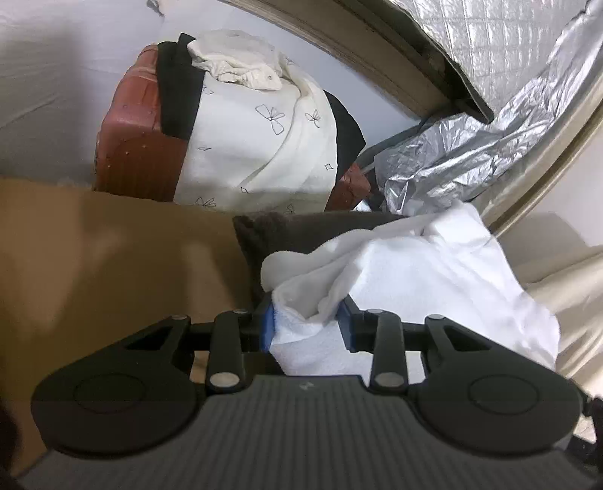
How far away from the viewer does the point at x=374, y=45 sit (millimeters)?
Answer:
Approx. 547 mm.
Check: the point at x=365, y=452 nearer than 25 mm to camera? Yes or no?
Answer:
No.
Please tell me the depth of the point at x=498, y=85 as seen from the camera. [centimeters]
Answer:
Approx. 45.0 cm.
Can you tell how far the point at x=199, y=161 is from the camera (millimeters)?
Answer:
Approx. 312 mm.
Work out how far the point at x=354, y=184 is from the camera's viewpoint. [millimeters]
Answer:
Approx. 478 mm.
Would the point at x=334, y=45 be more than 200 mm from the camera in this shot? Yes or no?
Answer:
Yes.
